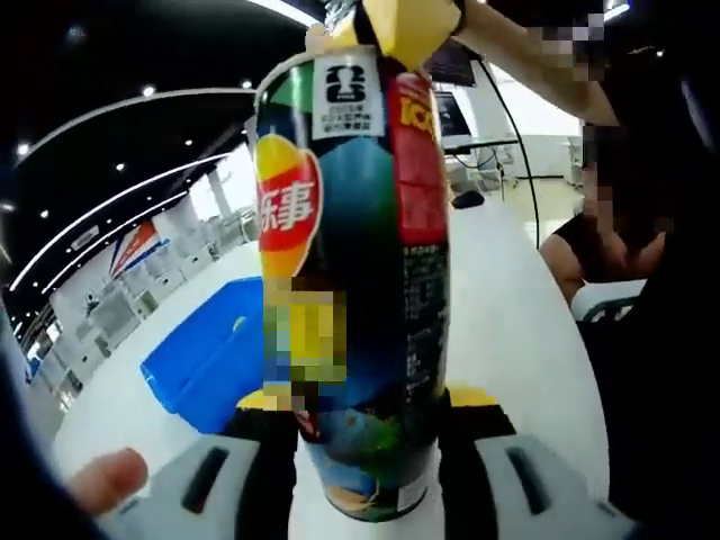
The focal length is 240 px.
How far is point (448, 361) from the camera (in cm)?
20.1
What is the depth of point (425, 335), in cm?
6.5
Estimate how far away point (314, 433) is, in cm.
6.7
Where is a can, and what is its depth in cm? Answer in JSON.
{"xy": [353, 191], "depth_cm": 5.3}
